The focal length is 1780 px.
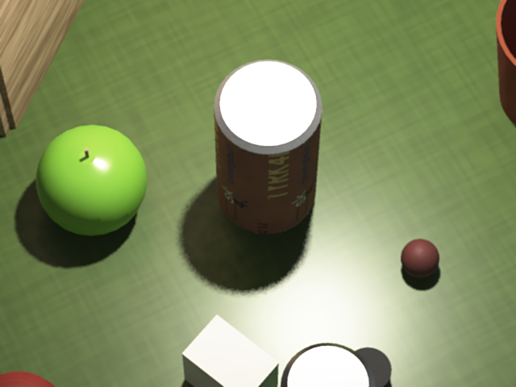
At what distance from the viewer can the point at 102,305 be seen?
1.153 meters

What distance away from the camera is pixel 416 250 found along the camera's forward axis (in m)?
1.145

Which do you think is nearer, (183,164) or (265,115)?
(265,115)

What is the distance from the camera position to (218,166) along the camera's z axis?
113.4cm

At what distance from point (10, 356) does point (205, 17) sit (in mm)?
282

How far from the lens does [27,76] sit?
47.07 inches

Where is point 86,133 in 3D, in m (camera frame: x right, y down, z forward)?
(-0.110, -0.038, 1.139)

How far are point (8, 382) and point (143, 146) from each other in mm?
210

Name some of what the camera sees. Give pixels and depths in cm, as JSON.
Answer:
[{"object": "can", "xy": [267, 145], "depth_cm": 106.8}]

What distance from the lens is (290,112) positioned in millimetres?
1078

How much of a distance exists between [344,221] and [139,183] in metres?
0.142

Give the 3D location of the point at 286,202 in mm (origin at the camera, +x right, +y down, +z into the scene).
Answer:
(18, 6, 1135)

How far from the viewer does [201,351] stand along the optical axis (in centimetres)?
109.2

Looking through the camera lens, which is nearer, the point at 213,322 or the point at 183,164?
the point at 213,322

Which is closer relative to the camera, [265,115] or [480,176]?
[265,115]

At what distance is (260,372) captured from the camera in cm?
108.6

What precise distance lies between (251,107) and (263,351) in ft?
0.493

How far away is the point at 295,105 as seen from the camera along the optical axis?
42.53 inches
